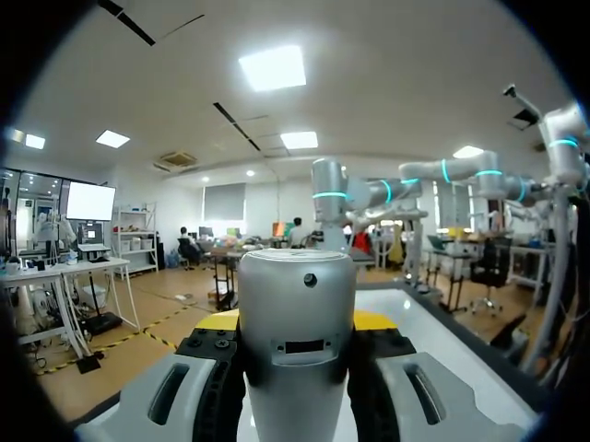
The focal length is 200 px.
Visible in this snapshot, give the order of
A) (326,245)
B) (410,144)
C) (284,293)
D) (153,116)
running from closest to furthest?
(284,293), (326,245), (153,116), (410,144)

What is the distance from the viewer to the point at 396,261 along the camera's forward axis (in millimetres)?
3887

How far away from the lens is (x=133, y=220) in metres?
3.410

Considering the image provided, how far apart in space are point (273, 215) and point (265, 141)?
2.051 metres

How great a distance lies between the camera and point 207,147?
3.257m

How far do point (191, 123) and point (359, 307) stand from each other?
3105mm

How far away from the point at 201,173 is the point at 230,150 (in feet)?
4.455

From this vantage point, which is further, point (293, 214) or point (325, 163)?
point (293, 214)

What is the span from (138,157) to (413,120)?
5.196 metres

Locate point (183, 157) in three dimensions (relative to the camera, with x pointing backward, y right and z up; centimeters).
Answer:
(-350.4, -250.1, 151.0)

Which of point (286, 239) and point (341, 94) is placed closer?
point (341, 94)

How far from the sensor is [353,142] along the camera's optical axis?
3330 millimetres

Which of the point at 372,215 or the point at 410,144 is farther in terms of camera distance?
the point at 410,144

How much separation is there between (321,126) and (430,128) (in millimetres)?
1886

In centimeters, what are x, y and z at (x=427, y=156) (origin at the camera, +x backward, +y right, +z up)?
(-349.9, 287.1, 161.0)

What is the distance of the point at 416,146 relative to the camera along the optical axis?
124.25 inches

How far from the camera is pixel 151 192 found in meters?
3.941

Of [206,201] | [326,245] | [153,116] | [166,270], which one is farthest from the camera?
[206,201]

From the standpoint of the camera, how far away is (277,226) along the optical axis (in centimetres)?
478.4

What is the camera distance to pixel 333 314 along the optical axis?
0.069 m

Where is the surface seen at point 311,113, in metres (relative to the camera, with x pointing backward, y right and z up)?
(-2.434, 0.164, 1.617)

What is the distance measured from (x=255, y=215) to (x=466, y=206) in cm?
550.9

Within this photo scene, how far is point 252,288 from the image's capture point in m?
0.071
